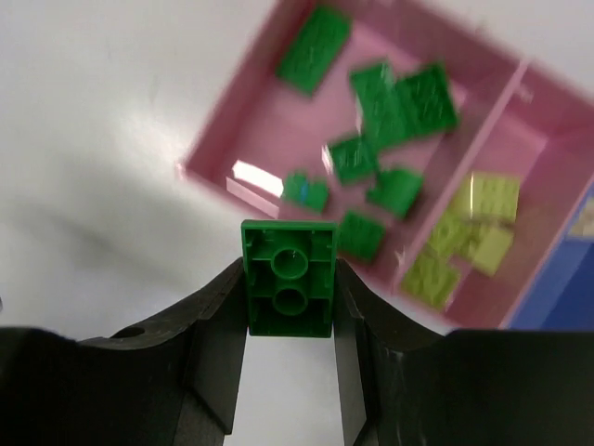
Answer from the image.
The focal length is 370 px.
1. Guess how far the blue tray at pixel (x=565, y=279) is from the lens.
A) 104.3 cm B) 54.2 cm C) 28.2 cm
C
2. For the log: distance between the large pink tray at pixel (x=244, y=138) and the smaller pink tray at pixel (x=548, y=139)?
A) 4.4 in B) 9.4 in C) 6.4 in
B
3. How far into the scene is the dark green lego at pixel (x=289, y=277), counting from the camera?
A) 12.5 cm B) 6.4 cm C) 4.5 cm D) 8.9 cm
A
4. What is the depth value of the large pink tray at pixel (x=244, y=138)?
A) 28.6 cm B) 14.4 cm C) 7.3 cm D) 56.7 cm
A
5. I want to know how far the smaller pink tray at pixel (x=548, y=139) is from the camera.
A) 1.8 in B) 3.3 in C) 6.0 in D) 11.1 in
D
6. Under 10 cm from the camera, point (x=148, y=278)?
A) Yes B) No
B
